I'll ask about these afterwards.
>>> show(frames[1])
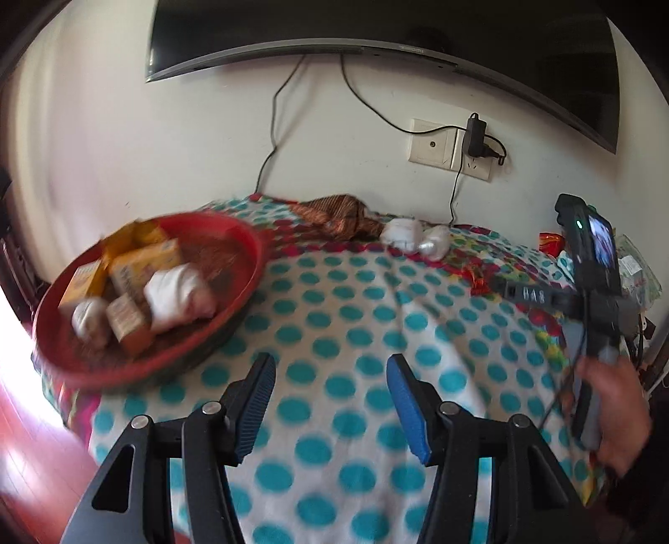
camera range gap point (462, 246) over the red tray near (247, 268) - 104 mm
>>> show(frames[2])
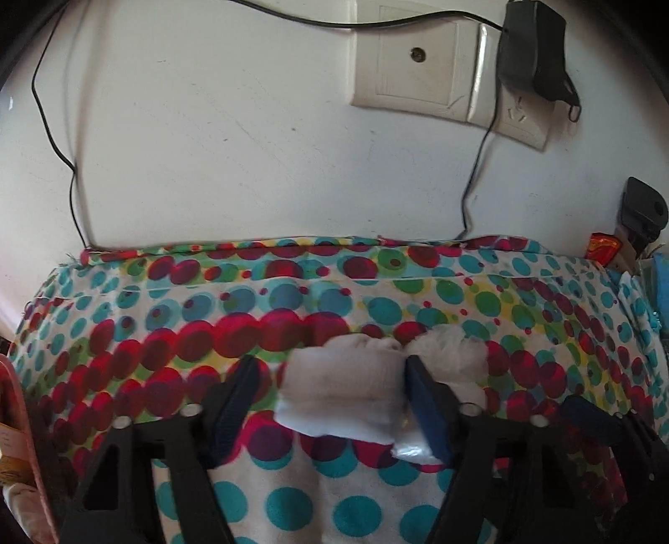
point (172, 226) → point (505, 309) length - 297 mm
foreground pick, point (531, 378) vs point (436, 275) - point (531, 378)
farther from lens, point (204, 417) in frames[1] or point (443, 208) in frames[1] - point (443, 208) in frames[1]
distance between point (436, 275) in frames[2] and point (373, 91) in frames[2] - 146 mm
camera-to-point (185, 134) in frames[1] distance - 431 mm
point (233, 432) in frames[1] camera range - 66 mm
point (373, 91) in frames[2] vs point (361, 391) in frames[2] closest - point (361, 391) in frames[2]
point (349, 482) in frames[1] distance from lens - 129 mm
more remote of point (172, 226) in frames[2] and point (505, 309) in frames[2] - point (172, 226) in frames[2]
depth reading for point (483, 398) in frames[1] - 178 mm
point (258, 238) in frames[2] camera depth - 219 mm
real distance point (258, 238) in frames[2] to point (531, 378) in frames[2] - 250 mm
